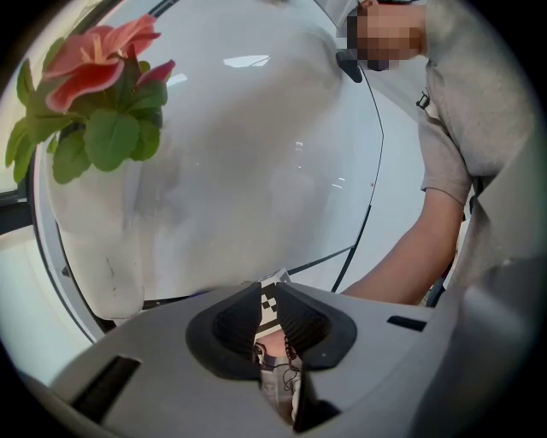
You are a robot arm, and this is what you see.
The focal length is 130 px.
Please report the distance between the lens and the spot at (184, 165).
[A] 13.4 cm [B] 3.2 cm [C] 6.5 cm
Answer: A
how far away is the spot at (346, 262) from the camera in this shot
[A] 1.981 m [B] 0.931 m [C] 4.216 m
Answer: B
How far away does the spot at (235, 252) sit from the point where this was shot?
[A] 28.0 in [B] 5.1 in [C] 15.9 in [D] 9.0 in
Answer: D
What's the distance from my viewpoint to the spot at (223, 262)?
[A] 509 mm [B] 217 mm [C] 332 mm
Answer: B
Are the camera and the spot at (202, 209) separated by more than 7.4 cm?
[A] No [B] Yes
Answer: B
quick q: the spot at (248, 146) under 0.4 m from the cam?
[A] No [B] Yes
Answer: B
